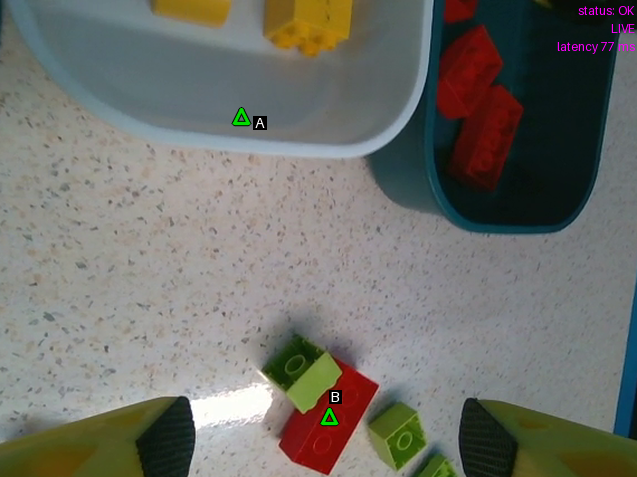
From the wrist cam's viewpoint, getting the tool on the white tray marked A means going up.
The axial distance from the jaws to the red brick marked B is 12 centimeters.
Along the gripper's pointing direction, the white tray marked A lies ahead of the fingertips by 16 centimeters.
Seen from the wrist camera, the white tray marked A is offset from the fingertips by 4 centimeters to the left.
